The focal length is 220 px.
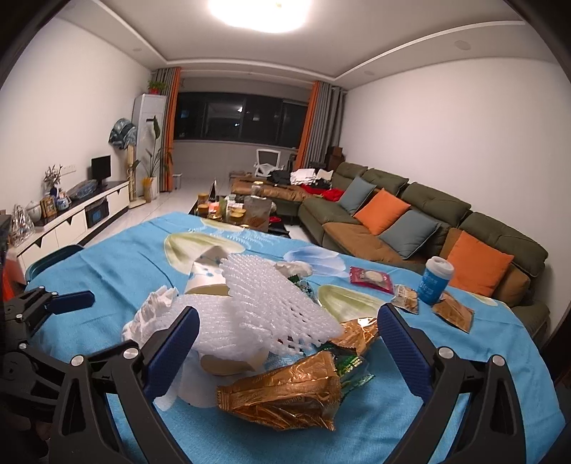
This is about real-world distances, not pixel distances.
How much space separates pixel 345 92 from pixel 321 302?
406.3 centimetres

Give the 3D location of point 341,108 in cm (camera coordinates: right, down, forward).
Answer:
(93.6, -243.7, 316.5)

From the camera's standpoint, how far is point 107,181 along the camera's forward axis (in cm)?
205.3

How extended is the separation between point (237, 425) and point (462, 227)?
1560 millimetres

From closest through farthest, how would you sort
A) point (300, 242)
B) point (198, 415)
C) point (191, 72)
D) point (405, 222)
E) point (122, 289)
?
point (198, 415) < point (122, 289) < point (300, 242) < point (405, 222) < point (191, 72)

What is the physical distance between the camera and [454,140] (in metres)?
1.284

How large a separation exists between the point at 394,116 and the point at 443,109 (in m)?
0.760

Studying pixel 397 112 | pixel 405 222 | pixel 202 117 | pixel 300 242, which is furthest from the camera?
pixel 202 117

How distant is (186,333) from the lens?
0.092 m

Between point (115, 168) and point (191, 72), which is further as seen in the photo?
point (191, 72)

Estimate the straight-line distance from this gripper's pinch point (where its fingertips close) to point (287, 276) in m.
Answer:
0.146

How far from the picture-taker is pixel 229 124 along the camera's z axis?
3.859 m

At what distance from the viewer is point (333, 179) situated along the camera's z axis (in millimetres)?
2872

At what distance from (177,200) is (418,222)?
3.072 metres

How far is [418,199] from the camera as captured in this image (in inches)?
60.36

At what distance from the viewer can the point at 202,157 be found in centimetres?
406.8

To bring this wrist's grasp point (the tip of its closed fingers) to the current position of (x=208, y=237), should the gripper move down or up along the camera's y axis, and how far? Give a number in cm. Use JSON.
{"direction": "up", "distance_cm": 5.8}

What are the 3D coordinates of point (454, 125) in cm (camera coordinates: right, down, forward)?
(144.2, -106.0, 125.1)

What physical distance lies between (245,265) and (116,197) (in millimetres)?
2713

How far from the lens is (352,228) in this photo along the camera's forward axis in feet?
5.525

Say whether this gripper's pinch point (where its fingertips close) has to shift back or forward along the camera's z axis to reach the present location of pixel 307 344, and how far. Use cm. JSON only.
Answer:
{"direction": "forward", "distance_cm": 2.3}

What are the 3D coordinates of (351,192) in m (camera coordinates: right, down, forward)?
(0.670, -0.590, 2.181)

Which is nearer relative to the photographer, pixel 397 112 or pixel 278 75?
pixel 397 112

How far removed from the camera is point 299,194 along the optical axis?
7.943 feet

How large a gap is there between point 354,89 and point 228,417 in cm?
406.3

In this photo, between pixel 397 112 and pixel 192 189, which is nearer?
pixel 397 112

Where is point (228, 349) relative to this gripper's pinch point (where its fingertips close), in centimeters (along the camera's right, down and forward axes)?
(-4.4, 3.7, 1.5)
